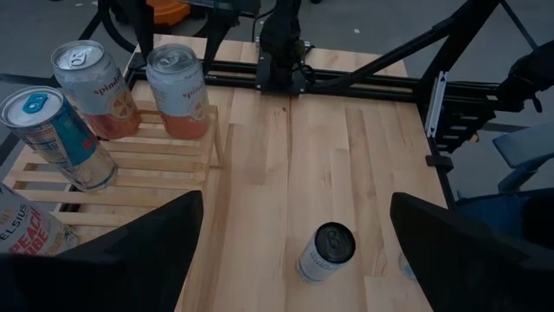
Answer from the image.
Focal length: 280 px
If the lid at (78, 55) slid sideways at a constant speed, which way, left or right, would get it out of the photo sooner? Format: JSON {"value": "left"}
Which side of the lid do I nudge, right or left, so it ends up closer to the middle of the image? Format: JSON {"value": "left"}
